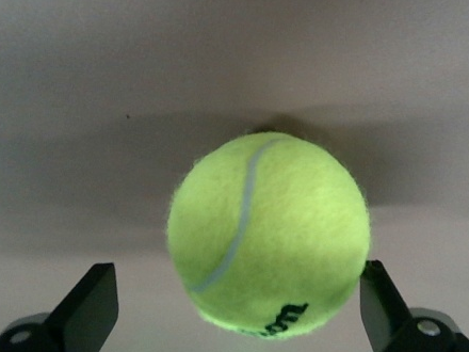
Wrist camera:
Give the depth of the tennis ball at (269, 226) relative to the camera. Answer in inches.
The camera is 4.5 inches from the tennis ball at (269, 226).
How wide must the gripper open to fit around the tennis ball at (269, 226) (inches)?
About 2.5 inches across.
